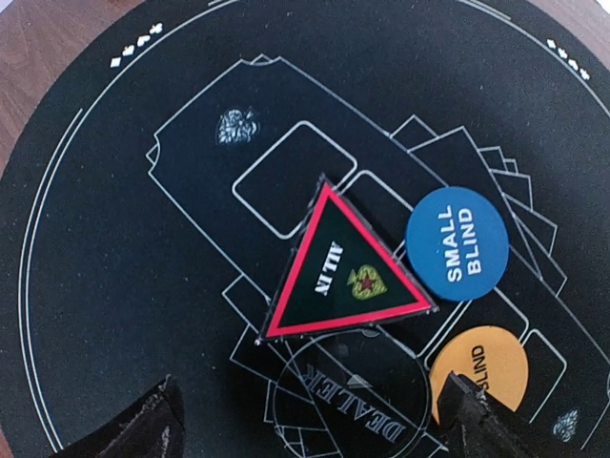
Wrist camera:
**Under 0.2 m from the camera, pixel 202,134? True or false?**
True.

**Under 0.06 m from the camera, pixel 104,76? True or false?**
False.

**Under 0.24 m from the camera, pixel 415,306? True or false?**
True.

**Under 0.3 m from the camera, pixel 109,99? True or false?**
True.

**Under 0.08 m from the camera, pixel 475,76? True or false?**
False.

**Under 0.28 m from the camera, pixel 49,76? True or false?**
True.

